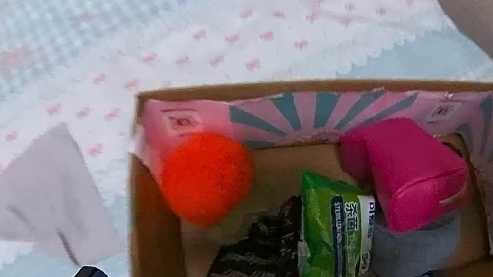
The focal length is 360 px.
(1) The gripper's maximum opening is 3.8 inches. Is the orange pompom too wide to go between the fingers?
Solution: no
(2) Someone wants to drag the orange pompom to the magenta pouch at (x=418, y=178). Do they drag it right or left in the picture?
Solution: right
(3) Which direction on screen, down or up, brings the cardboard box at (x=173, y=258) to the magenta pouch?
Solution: up
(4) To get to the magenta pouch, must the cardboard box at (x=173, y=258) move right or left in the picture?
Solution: right
